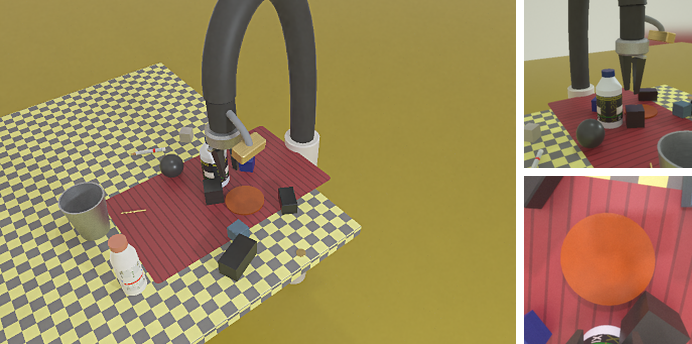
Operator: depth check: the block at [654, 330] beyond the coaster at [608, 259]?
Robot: no
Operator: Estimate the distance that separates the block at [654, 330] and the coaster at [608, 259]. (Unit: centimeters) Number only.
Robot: 7.2
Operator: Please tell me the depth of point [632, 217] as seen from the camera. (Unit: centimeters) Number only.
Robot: 17.3
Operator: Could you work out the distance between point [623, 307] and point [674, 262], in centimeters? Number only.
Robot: 6.6
